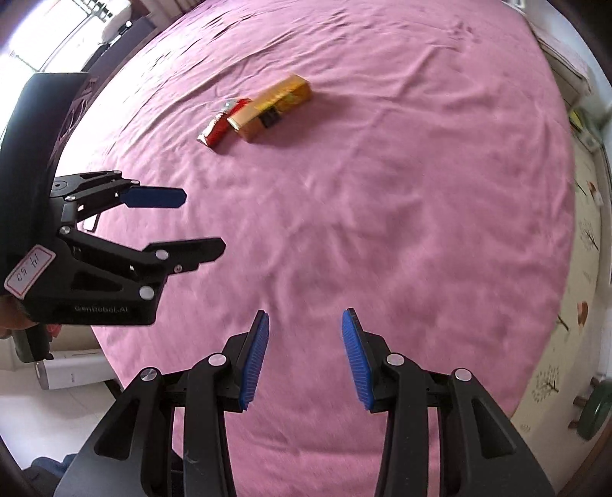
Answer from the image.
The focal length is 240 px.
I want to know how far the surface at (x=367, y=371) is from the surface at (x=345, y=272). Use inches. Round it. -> approximately 7 inches
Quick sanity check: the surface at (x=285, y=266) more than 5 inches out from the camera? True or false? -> true
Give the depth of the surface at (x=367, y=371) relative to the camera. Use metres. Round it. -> approximately 0.07 metres
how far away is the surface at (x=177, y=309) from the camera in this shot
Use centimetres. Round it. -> approximately 28 centimetres
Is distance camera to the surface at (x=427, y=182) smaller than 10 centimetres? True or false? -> false
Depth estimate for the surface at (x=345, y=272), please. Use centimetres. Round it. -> approximately 24 centimetres
